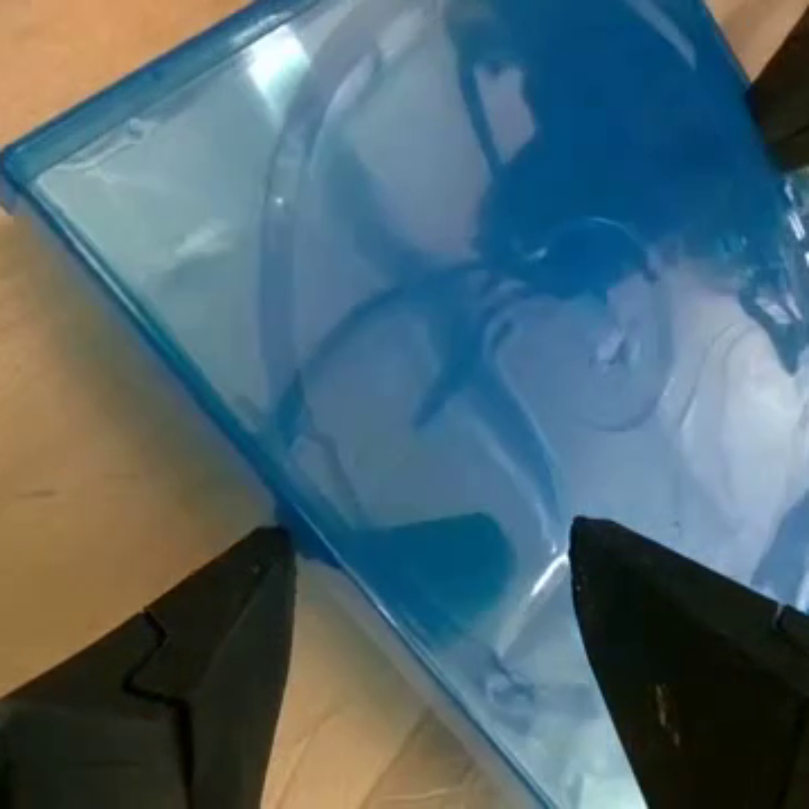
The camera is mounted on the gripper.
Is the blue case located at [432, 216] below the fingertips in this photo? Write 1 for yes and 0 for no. 0
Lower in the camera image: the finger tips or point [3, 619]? point [3, 619]
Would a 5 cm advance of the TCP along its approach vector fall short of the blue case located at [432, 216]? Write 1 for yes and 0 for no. 0
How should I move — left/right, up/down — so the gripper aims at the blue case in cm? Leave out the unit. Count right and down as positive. 0.3, -4.3
